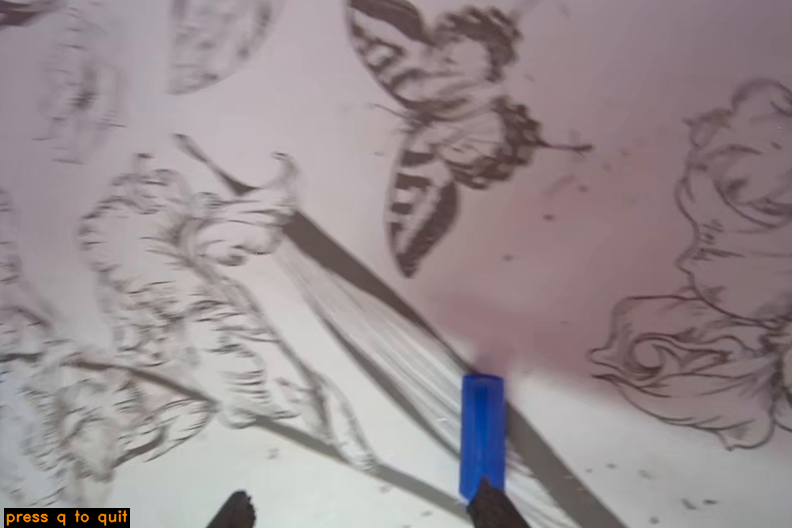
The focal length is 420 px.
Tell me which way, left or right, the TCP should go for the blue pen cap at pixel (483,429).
right
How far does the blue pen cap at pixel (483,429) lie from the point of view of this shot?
approximately 0.129m
